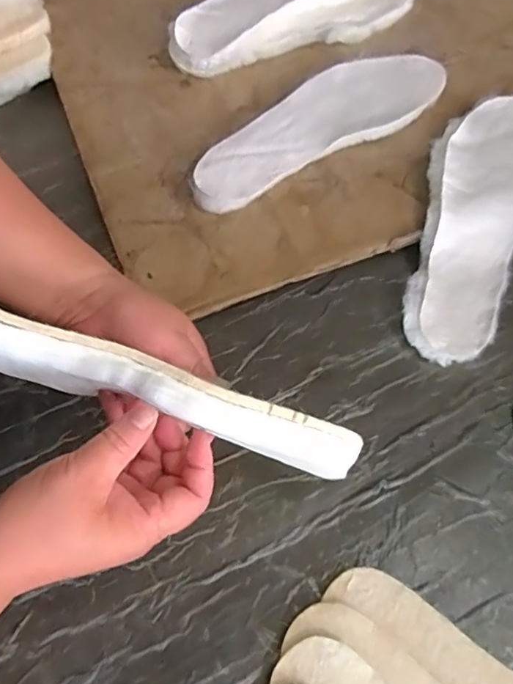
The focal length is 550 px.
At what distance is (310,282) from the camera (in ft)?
1.66

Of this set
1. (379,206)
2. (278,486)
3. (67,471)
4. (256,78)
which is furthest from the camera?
(256,78)

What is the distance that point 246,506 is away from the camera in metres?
0.40

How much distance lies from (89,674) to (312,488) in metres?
0.20

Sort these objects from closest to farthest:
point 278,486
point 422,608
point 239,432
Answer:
point 239,432 → point 422,608 → point 278,486

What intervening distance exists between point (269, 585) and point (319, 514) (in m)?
0.06

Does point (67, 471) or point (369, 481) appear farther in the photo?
point (369, 481)

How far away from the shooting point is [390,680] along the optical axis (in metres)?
0.32

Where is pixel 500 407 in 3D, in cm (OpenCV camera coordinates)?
(19.6, 5.3, 44.2)

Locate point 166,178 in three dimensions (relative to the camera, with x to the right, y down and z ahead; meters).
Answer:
(-0.087, -0.157, 0.545)

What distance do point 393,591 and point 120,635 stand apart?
0.608ft

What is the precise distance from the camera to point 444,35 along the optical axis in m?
0.65

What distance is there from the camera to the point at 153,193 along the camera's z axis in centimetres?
53.9

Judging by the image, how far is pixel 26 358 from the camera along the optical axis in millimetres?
326

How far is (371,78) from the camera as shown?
1.892 ft

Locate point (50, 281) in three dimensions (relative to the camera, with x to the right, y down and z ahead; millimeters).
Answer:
(-138, -40, 370)

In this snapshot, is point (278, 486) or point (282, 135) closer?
point (278, 486)

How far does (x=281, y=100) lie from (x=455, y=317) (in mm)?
290

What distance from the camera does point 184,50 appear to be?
581mm

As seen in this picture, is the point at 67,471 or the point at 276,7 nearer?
the point at 67,471

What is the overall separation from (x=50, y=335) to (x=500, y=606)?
0.34m

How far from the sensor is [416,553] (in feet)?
1.25

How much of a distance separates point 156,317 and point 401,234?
255mm
